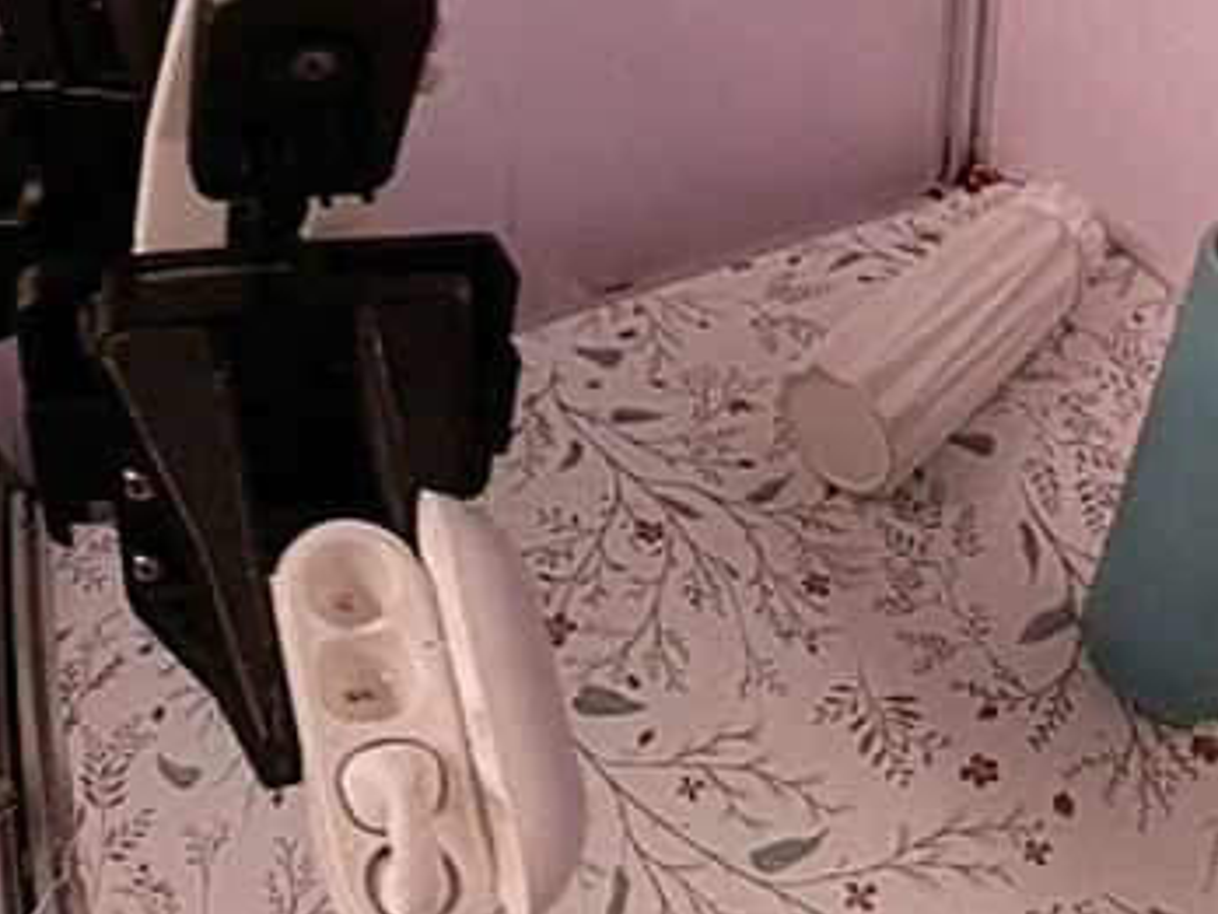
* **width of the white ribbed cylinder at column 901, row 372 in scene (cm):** 7.6
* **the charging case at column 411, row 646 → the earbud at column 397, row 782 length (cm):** 2.1
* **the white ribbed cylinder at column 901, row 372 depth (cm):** 57.3
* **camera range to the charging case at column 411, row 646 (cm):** 17.1
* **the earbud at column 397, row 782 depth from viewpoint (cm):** 15.9
